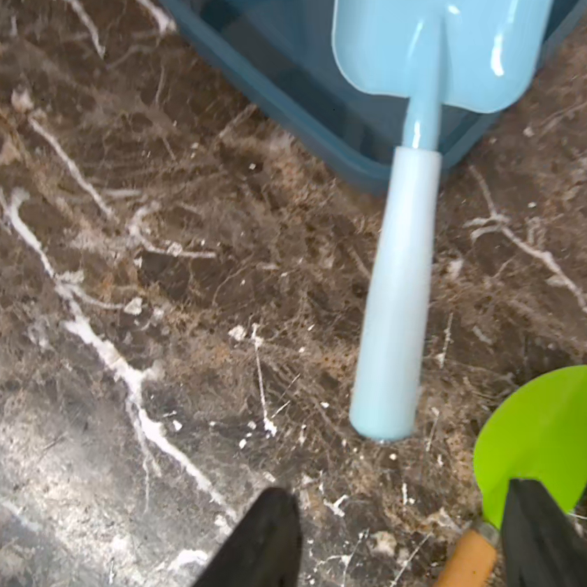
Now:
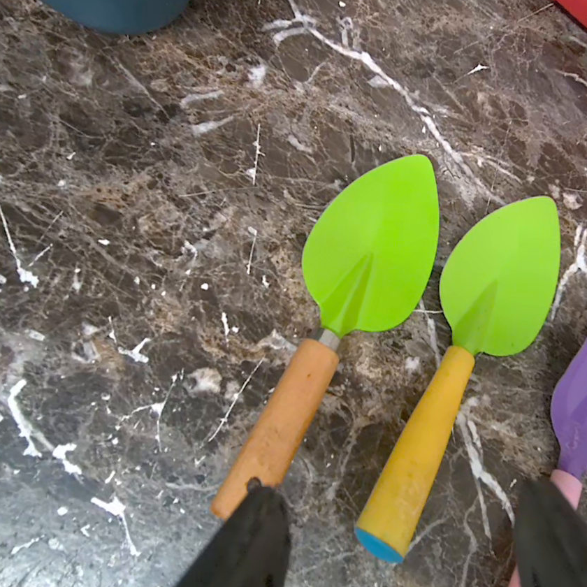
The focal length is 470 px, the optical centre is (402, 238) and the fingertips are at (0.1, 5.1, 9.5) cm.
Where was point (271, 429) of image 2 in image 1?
out of view
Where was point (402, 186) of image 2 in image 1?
[570, 393]
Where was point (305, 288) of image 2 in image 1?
[472, 472]
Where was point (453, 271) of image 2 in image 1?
out of view
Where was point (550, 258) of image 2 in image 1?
out of view
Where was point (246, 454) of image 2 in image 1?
out of view
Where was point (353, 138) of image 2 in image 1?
[528, 334]
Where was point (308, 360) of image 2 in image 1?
[473, 555]
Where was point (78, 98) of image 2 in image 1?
[321, 279]
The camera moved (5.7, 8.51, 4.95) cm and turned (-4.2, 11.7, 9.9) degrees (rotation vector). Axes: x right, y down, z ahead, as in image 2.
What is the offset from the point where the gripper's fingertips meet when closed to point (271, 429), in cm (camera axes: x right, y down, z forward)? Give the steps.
In image 1: out of view, so can't triangulate
Depth ≈ 21.1 cm
Right of the camera ≈ -5.9 cm
Down from the camera ≈ 8.0 cm
Offset = (right, down, depth) - fingertips = (-5.9, 8.0, 21.1) - (0.1, 5.1, 9.5) = (-6.0, 2.9, 11.6) cm
If I closed now, would that point be between the fingertips? no
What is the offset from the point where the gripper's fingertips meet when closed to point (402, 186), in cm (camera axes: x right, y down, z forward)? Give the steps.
In image 1: (570, 393)
Lens distortion: small, but non-square pixels can throw off triangulation
Depth ≈ 28.0 cm
Right of the camera ≈ 0.0 cm
Down from the camera ≈ -2.9 cm
Offset = (right, down, depth) - fingertips = (0.0, -2.9, 28.0) - (0.1, 5.1, 9.5) = (-0.1, -8.0, 18.5) cm
If I closed now, would that point be between the fingertips? no
